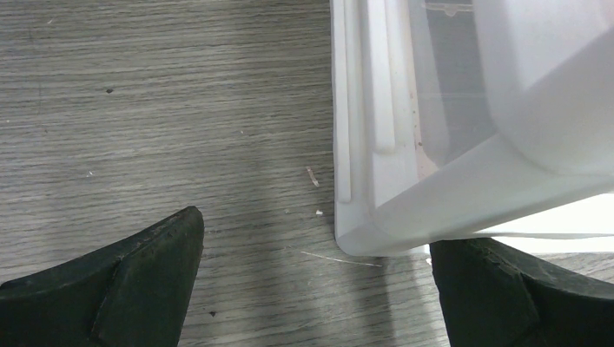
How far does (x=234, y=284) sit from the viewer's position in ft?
0.532

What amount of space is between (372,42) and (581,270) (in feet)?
0.494

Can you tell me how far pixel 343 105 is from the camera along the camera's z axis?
0.480 ft

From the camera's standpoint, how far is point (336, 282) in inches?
6.50

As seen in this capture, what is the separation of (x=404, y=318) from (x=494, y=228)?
0.246ft

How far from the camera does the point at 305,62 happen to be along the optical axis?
0.197m

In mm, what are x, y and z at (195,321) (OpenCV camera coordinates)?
(-46, 62, 157)

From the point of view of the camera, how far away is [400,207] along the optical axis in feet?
0.346

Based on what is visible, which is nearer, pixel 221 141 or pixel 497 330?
pixel 497 330

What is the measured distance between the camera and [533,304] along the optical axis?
7.4 cm

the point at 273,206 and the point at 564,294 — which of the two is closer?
the point at 564,294

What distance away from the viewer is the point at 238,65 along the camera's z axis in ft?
0.634

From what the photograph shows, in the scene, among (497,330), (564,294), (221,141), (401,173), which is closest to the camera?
(564,294)

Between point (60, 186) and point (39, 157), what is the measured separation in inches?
0.68

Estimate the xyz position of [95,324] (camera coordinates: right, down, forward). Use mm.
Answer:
(-44, 31, 79)

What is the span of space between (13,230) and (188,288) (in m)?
0.091

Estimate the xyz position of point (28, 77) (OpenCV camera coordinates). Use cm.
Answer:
(-13.4, -4.6, 18.3)

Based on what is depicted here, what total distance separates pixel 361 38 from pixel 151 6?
0.414 feet

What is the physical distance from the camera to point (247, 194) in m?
0.174

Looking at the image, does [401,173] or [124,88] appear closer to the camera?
[401,173]

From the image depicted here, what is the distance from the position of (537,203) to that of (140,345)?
0.100m

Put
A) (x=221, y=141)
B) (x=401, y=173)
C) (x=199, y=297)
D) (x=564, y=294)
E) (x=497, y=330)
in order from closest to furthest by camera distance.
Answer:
1. (x=564, y=294)
2. (x=497, y=330)
3. (x=401, y=173)
4. (x=199, y=297)
5. (x=221, y=141)

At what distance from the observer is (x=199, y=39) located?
0.644 ft
